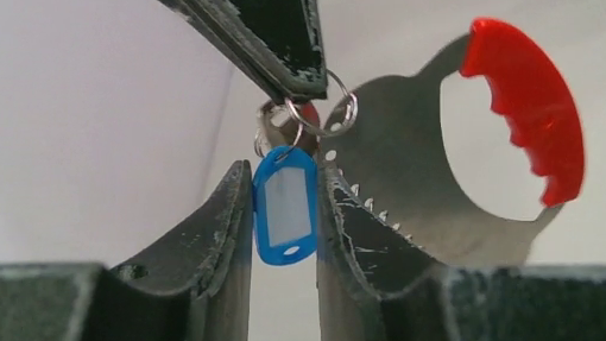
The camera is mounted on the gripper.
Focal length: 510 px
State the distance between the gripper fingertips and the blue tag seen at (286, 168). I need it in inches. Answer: 0.6 in
